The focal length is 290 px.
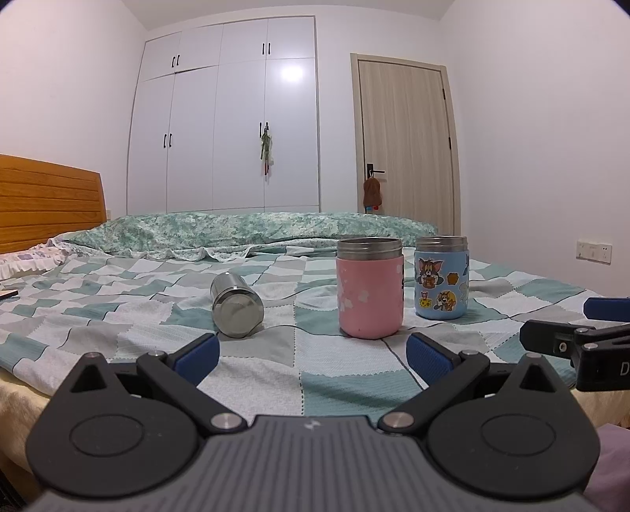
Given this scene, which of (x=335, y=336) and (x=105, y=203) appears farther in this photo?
(x=105, y=203)

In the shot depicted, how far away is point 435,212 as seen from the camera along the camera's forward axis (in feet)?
7.583

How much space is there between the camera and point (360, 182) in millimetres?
2256

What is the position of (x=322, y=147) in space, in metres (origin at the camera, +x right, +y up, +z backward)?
(0.067, 0.914, -2.209)

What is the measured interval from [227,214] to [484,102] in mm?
2053

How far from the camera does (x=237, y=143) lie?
2.178 metres

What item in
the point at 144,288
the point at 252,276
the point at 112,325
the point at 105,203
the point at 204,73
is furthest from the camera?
the point at 204,73

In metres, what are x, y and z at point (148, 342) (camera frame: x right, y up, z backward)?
(-0.171, -0.082, -0.263)

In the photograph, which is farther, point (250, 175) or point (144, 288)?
point (250, 175)

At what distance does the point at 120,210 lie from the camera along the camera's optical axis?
2.112 meters

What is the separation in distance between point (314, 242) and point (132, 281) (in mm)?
637

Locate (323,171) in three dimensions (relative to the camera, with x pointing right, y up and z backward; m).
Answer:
(0.072, 0.714, -2.235)

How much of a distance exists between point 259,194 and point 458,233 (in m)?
1.713

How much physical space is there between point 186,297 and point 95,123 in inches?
84.81

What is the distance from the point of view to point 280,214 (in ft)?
3.989

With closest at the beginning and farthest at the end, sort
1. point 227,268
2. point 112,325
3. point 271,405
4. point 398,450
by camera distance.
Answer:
point 398,450 → point 271,405 → point 112,325 → point 227,268

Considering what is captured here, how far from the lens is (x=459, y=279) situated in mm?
359

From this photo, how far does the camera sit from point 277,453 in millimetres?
50

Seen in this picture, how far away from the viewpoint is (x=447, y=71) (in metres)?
2.131

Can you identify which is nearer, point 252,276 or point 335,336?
point 335,336

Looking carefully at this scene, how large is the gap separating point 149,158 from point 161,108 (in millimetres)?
482

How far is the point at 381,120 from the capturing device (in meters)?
2.193

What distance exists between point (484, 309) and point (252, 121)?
2275 mm
